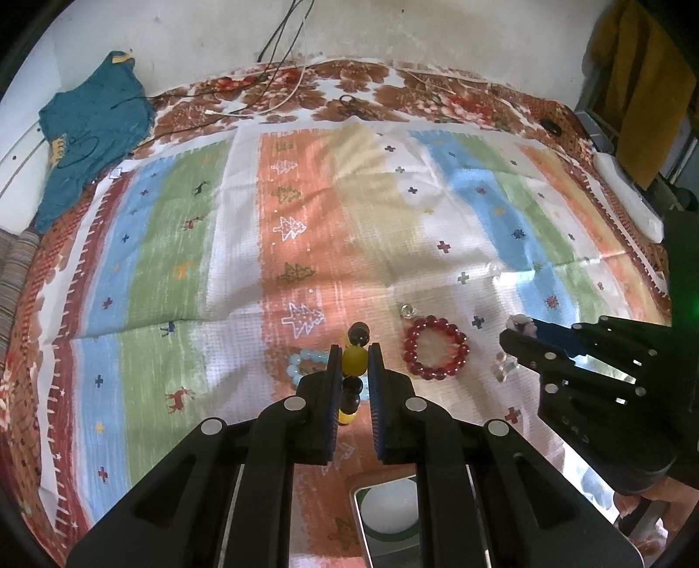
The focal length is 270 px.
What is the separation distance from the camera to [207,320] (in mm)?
244

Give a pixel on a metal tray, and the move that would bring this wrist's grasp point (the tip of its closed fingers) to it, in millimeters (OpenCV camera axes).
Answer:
(371, 516), offset (16, 165, 42)

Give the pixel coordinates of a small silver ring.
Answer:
(407,311)

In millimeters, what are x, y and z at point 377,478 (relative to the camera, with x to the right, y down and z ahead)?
(16, 136, 157)

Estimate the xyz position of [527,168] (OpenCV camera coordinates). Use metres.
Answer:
(0.425, -0.293, 0.508)

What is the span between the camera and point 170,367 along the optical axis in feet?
0.725

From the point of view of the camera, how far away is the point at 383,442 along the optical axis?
67mm

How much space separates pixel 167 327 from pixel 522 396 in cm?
38.8

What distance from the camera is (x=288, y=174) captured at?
0.386 m

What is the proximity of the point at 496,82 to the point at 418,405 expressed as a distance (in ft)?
3.744

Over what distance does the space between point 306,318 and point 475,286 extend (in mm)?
203

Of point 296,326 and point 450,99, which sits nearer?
point 296,326

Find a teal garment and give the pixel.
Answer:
(92, 131)

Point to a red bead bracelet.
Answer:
[436, 348]

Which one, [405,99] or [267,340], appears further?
[405,99]

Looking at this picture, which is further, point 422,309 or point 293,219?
point 293,219

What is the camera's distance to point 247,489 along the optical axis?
4.4 centimetres

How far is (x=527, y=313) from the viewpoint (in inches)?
11.62

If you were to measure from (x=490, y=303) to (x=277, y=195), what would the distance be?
0.321 metres

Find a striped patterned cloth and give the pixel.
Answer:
(227, 245)

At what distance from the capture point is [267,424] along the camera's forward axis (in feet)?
0.224

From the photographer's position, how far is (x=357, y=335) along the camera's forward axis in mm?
121
